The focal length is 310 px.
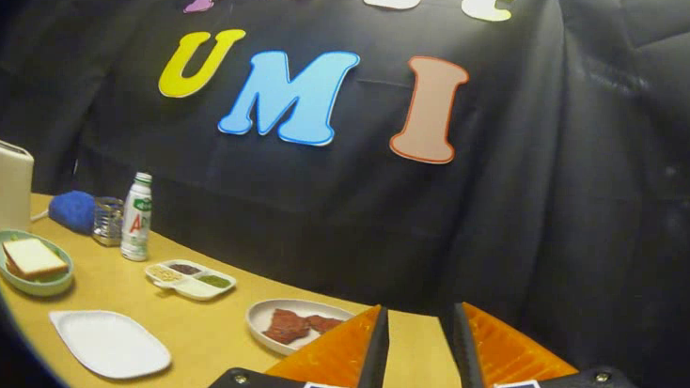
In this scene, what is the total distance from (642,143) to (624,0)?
561mm

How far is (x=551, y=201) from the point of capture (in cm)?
59.6

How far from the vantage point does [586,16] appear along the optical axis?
1.854ft

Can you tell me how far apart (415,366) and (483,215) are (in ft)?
1.382

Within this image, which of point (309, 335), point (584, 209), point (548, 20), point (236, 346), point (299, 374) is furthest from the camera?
point (548, 20)

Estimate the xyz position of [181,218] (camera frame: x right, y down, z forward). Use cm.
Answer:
(-46.2, 7.8, 77.1)

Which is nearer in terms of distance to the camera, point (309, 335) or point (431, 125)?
point (309, 335)

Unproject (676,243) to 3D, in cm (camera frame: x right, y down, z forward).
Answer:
(63.7, 12.8, 33.1)

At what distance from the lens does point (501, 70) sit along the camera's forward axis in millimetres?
678

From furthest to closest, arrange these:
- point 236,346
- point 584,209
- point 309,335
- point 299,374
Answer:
point 584,209 → point 309,335 → point 236,346 → point 299,374

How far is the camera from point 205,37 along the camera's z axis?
87.3cm

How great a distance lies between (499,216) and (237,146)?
0.677 m

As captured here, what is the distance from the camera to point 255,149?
2.479 feet

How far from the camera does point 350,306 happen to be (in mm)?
620

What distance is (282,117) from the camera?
75.0cm

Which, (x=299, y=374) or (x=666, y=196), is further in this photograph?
(x=666, y=196)

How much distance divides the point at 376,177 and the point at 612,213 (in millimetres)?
552

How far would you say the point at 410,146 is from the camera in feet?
2.270

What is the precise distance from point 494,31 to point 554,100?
309 mm

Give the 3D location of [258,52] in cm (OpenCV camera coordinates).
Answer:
(-28.8, -47.1, 81.0)

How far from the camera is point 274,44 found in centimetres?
80.4

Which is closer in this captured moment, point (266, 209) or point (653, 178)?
point (653, 178)

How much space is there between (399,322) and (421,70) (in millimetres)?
682
